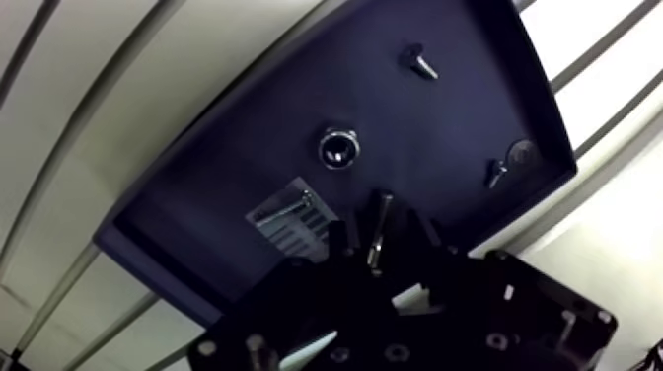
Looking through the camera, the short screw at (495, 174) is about 7.0 in away.
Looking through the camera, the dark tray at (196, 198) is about 7.1 in away.
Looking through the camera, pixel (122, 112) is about 6.3 in away.
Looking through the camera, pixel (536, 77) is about 5.4 in away.
